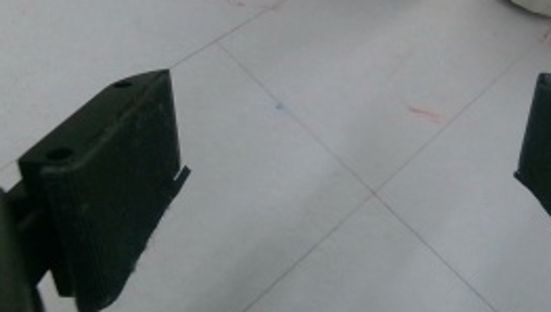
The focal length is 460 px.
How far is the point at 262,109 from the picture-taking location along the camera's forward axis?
17.8 centimetres

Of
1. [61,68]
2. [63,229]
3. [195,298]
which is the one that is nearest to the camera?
[63,229]

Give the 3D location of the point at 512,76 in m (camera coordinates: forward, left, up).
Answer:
(0.186, -0.103, 0.034)

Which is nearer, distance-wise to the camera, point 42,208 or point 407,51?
point 42,208

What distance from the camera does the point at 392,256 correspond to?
0.494 ft

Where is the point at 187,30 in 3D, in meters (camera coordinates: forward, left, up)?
(0.197, 0.037, 0.054)

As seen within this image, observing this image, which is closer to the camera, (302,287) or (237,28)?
(302,287)

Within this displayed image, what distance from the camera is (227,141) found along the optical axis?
6.76 inches

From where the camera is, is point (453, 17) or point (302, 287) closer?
point (302, 287)

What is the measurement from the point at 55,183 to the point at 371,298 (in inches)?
4.12

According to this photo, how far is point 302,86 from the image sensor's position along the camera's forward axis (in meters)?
0.184

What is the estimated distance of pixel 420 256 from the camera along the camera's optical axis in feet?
0.493

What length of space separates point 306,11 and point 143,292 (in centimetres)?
13.3

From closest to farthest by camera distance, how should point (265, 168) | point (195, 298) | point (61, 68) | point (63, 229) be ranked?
point (63, 229) < point (195, 298) < point (265, 168) < point (61, 68)

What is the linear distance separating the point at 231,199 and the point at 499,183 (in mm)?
99

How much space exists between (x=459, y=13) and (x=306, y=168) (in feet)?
0.361

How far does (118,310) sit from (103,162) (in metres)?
0.081

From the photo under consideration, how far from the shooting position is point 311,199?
0.526 ft

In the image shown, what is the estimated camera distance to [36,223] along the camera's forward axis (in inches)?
3.00

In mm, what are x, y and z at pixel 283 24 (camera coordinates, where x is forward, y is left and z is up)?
(200, -4, 58)

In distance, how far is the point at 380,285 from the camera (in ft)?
0.479

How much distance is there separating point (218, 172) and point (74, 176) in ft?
0.307

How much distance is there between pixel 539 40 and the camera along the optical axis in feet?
0.643
